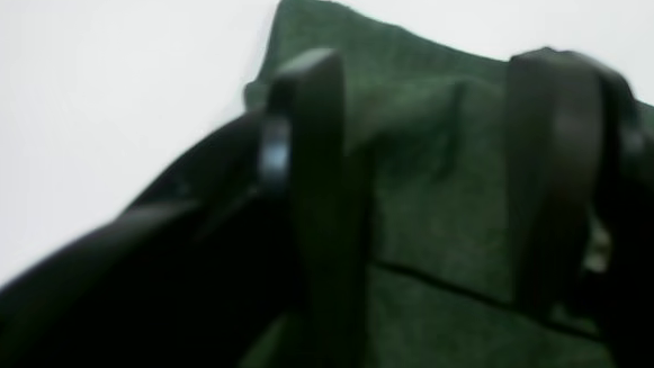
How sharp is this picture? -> It is quite blurry, with soft edges on both the gripper and the fabric.
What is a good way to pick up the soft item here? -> Pinch a fold gently and lift slowly.
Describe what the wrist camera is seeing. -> Two dark gripper fingers are in front of a piece of dark green fabric. The fabric has some folds and a dark line running across its lower part, and it is set against a plain white background.
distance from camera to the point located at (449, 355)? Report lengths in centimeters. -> approx. 16.4 centimetres
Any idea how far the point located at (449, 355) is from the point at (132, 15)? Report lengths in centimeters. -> approx. 12.9 centimetres
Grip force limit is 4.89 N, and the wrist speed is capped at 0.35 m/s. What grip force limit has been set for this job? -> The grip force limit is 4.89 N.
